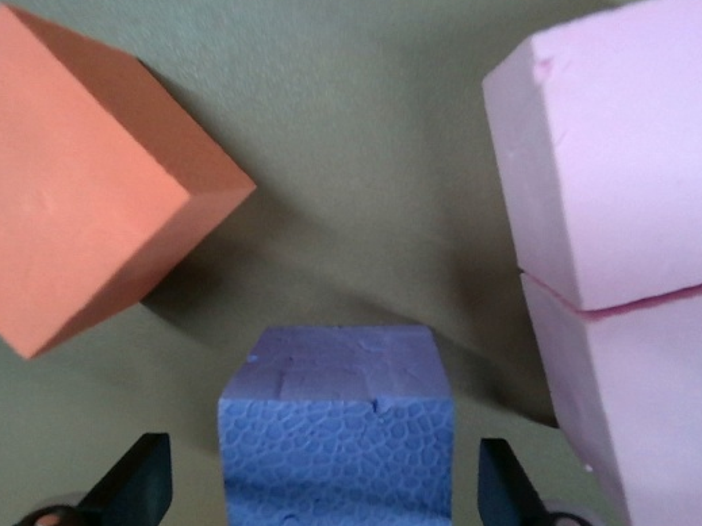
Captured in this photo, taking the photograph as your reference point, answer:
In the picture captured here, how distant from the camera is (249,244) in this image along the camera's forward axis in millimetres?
184

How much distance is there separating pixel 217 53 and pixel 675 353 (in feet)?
0.521

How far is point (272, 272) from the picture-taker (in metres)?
0.185

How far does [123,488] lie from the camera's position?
12.1cm

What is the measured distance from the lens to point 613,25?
4.28 inches

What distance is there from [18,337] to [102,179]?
47mm

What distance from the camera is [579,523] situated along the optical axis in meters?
0.103

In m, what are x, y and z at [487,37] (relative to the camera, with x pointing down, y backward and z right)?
(-0.072, -0.166, 0.044)

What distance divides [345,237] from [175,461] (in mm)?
110

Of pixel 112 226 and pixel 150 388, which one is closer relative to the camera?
pixel 112 226

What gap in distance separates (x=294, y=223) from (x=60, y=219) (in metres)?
0.076

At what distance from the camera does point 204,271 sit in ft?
0.613

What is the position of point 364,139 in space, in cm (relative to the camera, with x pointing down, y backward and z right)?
(-4.1, -17.5, 0.5)

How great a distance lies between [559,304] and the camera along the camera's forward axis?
140mm

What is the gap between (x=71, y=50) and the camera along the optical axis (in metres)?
0.128

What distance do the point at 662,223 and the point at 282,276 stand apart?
0.118m

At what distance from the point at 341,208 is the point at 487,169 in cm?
5.1

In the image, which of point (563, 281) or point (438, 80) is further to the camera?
point (438, 80)

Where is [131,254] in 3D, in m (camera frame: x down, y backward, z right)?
(-0.002, -0.125, -0.052)

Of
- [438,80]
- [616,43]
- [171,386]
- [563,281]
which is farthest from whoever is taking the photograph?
[171,386]

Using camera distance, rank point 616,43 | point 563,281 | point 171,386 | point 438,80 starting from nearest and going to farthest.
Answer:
1. point 616,43
2. point 563,281
3. point 438,80
4. point 171,386

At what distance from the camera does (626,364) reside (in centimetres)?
12.2

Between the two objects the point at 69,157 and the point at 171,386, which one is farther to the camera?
the point at 171,386
